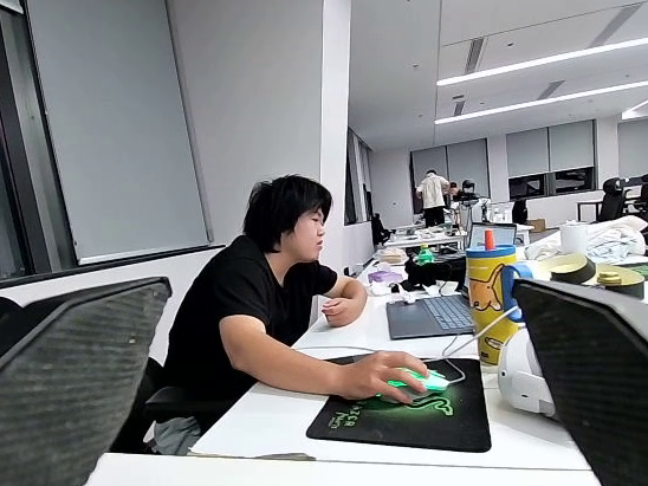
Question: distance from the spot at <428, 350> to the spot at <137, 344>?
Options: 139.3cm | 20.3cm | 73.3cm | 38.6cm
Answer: 73.3cm

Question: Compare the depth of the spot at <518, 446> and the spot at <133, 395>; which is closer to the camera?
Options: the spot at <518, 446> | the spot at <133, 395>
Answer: the spot at <133, 395>

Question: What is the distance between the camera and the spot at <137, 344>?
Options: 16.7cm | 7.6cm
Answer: 7.6cm

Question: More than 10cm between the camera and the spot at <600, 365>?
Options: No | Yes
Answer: No

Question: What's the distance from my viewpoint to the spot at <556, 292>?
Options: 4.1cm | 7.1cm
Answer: 7.1cm

